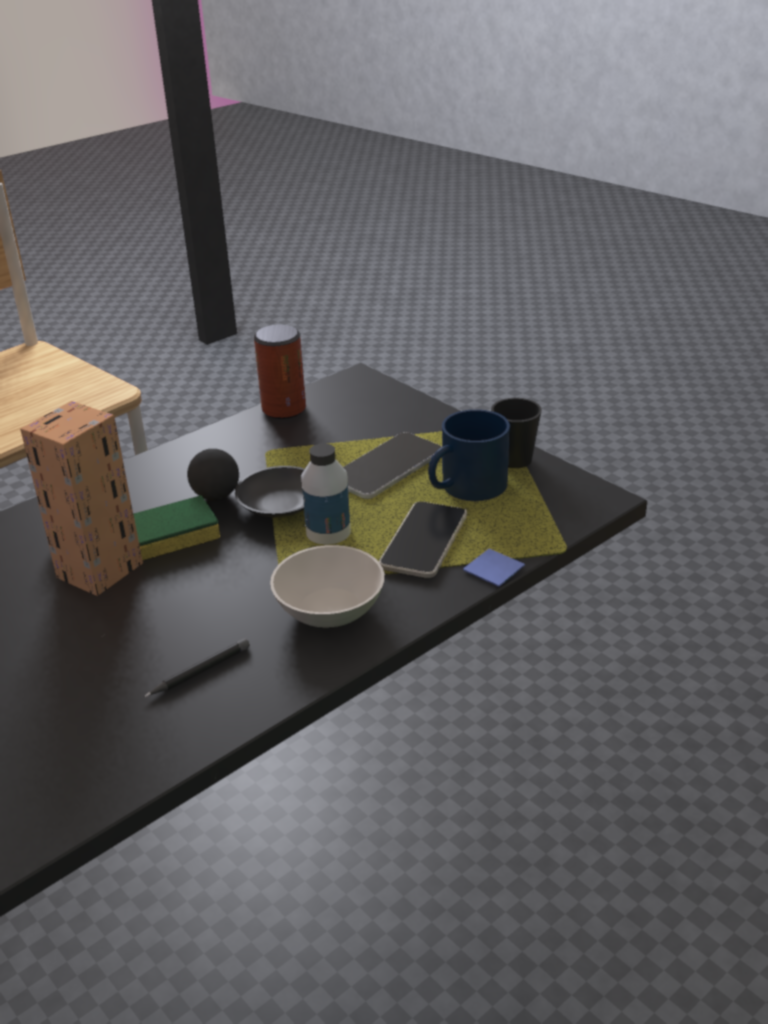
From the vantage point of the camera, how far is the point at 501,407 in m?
1.471

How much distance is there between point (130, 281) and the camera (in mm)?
4039

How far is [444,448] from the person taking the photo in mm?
1370

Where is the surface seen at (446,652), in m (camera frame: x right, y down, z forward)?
(0.128, 0.287, 2.270)

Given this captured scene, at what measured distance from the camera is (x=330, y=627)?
3.975ft

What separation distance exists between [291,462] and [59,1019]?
0.889 meters

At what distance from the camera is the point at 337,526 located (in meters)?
1.329

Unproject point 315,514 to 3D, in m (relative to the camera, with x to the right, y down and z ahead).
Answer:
(-0.081, 0.003, 1.319)

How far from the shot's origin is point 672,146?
4.519 meters

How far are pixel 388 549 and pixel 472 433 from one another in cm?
22.7

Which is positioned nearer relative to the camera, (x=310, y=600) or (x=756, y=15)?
(x=310, y=600)

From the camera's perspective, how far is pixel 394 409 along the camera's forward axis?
1.623 metres

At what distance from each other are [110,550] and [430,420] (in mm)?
528

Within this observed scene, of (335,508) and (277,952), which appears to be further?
(277,952)

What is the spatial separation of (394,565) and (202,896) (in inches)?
32.09

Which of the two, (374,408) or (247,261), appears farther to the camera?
(247,261)

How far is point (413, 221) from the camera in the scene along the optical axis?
4472 millimetres
